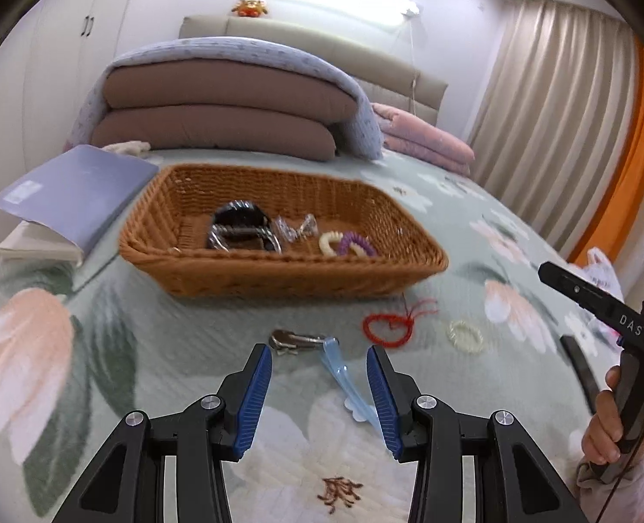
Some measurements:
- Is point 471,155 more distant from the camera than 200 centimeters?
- no
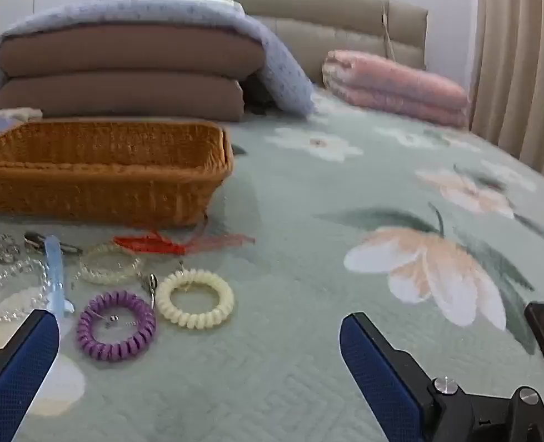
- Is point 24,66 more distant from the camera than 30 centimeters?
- yes
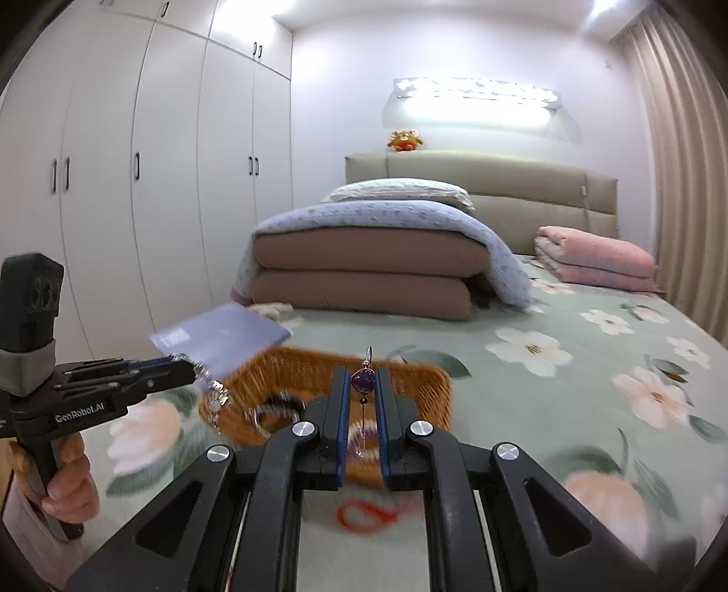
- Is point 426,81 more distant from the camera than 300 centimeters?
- no
